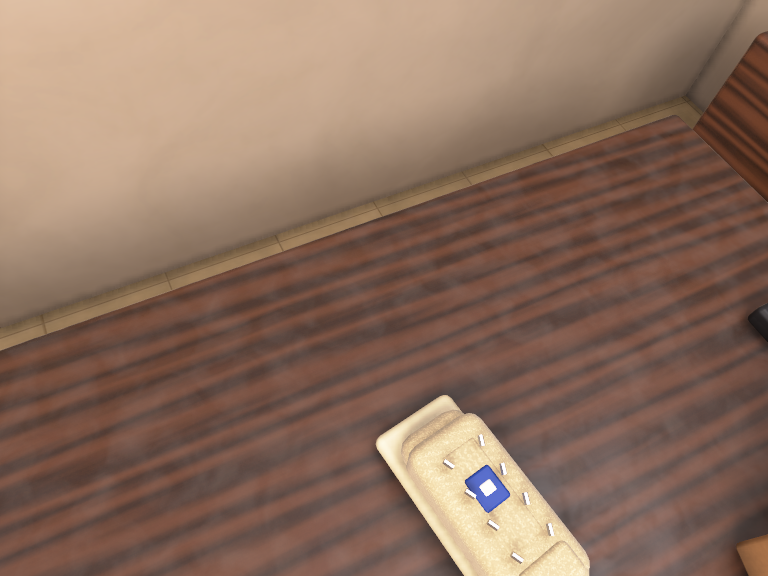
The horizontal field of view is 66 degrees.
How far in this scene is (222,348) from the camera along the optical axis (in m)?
0.745

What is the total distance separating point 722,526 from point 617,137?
62.3 cm

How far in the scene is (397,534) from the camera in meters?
0.647

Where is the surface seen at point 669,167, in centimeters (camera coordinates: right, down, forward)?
(47.2, -19.9, 98.0)

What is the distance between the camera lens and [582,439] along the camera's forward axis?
0.721 m

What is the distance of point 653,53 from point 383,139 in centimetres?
99.4

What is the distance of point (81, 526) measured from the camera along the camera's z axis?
62.6 centimetres

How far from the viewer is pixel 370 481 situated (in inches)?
26.54

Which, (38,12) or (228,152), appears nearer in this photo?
(38,12)

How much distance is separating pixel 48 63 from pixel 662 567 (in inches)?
48.09

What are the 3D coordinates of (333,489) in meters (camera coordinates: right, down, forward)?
(-0.057, 0.226, 0.666)

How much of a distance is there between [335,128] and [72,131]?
614 millimetres

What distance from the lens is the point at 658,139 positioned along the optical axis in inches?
39.91

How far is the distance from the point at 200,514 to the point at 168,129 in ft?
3.024

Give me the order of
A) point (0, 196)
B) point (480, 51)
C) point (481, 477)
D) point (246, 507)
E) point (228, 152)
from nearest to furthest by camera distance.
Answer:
point (481, 477)
point (246, 507)
point (0, 196)
point (228, 152)
point (480, 51)

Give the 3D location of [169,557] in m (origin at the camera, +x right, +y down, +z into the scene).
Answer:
(-0.223, 0.280, 0.617)

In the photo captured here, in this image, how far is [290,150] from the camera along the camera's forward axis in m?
1.521

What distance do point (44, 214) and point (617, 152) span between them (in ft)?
3.922

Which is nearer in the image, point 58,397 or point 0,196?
point 58,397

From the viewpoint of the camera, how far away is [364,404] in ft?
2.368

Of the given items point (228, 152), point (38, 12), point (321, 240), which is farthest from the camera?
point (228, 152)

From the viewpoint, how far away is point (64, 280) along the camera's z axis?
4.975ft

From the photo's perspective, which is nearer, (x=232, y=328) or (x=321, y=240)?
(x=232, y=328)
